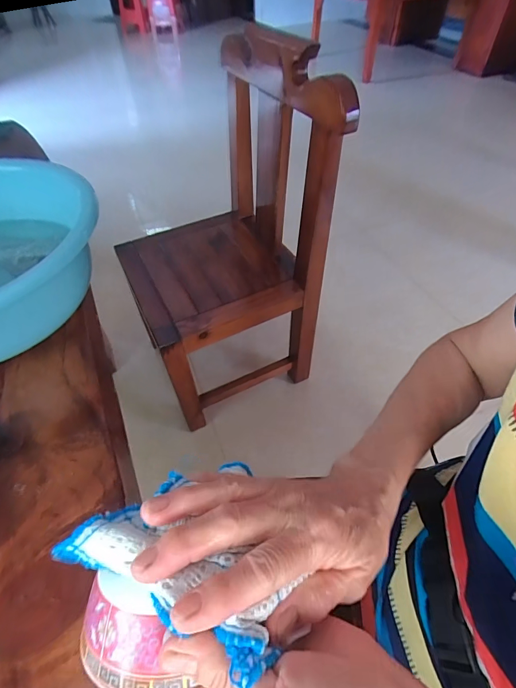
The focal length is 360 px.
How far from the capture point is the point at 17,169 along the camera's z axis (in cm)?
45.5

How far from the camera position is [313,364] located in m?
1.241

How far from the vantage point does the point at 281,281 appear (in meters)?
0.929

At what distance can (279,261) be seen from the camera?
3.165 feet

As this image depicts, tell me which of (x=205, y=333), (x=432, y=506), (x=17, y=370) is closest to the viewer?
(x=432, y=506)

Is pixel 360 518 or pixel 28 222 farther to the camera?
pixel 28 222

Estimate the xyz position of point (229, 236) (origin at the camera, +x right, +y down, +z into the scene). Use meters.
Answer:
(-0.082, -0.304, 1.017)

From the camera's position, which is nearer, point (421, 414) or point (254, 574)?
point (254, 574)

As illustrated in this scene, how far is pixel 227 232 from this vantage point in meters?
1.030

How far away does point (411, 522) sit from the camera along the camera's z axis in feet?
1.091

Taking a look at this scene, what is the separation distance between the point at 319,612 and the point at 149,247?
94.8 cm

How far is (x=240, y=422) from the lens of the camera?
1.132m

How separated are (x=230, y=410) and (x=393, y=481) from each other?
92.4 cm

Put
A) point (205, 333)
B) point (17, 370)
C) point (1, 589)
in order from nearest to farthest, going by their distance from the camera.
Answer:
point (1, 589), point (17, 370), point (205, 333)

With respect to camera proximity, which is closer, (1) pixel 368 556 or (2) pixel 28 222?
(1) pixel 368 556

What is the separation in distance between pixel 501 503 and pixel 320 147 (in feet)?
2.146

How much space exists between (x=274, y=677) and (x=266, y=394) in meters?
1.036

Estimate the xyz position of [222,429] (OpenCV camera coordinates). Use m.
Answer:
(-0.110, 0.264, 1.108)

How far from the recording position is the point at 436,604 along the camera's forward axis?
27.4 centimetres

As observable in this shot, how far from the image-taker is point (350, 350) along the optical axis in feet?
4.286

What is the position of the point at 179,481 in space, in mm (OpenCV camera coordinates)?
(-44, 77, 200)

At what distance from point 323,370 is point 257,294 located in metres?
0.471

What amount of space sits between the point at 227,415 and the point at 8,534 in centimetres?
86.0
